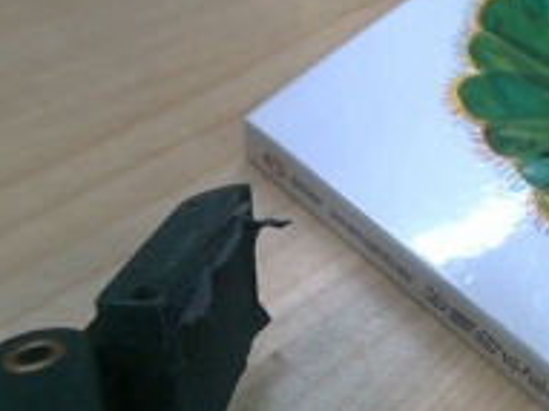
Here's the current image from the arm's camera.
The distance separating the surface at (248, 334) and the surface at (521, 113) is roughly 9.0 centimeters.
Judging by eye, the surface at (248, 334) is 9.5 centimeters from the camera.
From the lens, the surface at (400, 133) is about 14.0 centimeters away.
The surface at (245, 334) has a depth from the camera of 9.4 centimeters.
Checking the surface at (524, 354) against the surface at (521, 113), the one with less depth is the surface at (524, 354).
The surface at (7, 329) lies at roughly 13.3 centimeters from the camera.
